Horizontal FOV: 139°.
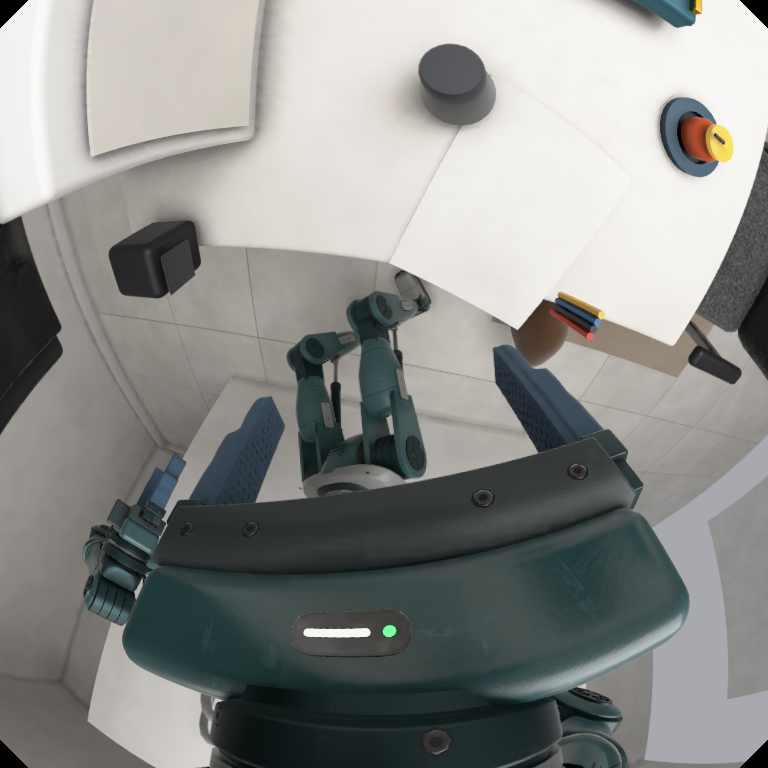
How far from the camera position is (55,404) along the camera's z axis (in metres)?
1.404

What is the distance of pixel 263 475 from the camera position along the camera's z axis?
0.417ft

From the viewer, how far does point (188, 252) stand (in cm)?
36.3

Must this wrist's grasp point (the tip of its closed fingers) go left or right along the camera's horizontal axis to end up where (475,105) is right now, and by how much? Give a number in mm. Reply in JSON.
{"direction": "right", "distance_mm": 86}

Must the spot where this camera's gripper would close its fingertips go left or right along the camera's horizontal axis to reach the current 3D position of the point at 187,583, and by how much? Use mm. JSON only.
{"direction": "left", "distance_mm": 41}

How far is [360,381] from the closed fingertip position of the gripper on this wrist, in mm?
631

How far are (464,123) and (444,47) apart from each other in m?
0.114

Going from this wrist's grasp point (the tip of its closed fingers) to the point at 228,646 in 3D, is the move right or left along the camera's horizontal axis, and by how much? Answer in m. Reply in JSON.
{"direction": "left", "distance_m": 0.026}

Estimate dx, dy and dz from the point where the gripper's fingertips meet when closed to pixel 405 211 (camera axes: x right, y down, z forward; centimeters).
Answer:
(2.8, -22.2, 20.7)

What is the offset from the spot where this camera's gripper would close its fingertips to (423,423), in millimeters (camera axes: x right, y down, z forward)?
(224, 221, 1612)

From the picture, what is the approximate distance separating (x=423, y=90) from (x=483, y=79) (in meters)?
0.069

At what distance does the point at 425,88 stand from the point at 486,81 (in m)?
0.056

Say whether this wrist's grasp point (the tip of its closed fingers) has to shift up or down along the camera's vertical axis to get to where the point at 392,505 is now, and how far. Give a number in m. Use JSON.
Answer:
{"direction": "down", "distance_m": 0.022}

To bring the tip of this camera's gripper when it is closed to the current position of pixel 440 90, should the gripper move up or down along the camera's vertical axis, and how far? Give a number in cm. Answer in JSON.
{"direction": "up", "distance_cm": 24.1}

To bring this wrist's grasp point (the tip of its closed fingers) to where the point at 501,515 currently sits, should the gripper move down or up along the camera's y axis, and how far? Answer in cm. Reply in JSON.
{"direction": "down", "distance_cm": 2.1}

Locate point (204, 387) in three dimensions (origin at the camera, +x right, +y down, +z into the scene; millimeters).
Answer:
(-1271, 25, 1987)

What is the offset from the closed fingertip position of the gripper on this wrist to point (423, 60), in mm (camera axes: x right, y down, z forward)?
(33, -265, 5)

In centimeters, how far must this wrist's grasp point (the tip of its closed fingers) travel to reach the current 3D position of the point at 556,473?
10.5

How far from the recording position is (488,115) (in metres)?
0.252

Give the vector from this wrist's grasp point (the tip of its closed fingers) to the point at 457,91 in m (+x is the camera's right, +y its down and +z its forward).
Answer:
(0.060, -0.239, 0.019)
